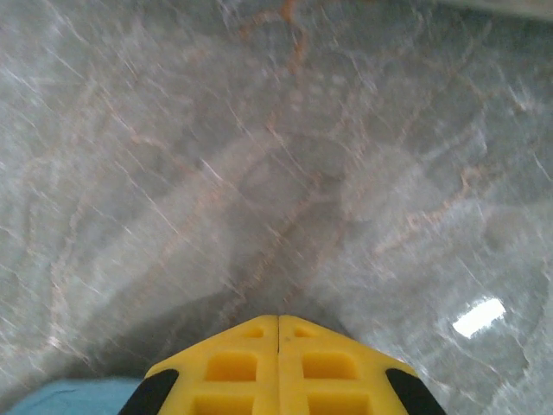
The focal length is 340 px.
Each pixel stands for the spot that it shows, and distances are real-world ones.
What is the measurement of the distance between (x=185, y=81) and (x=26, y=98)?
6.0 centimetres

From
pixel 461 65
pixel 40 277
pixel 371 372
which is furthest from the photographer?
pixel 40 277

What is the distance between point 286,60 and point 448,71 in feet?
0.176

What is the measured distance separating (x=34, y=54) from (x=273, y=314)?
0.416 feet

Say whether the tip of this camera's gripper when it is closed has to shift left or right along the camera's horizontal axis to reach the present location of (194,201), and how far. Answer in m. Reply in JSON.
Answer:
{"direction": "left", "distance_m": 0.031}

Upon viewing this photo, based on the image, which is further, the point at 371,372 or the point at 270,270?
the point at 270,270

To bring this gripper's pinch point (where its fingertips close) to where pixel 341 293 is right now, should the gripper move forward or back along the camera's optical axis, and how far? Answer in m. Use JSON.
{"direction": "forward", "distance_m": 0.028}

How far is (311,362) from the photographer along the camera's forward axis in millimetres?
70

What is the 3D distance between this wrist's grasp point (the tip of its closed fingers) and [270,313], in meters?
0.032

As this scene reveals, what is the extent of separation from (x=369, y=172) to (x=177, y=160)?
0.067 m

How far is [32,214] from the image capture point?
0.416 ft

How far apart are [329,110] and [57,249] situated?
11.4 centimetres

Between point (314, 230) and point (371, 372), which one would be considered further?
point (314, 230)

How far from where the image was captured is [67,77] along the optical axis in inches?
4.70

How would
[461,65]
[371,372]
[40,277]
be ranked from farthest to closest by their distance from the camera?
[40,277] → [461,65] → [371,372]

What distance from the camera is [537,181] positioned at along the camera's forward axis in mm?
112

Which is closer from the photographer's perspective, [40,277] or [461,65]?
[461,65]

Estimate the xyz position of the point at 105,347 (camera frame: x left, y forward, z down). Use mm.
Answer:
(68, 131, 56)

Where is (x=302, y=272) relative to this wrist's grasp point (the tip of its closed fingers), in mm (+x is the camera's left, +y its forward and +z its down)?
(-8, 28, -11)

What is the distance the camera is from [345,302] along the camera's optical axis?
122 mm

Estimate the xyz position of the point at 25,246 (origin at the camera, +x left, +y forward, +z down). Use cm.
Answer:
(9.8, 12.8, 1.6)

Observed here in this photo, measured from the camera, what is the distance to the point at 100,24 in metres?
0.116

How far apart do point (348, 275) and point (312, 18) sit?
3.48 inches

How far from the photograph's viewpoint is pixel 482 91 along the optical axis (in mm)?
110

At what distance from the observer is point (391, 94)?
112 mm

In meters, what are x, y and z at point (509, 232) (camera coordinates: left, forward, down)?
(-0.079, 0.115, 0.009)

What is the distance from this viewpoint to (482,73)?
0.109m
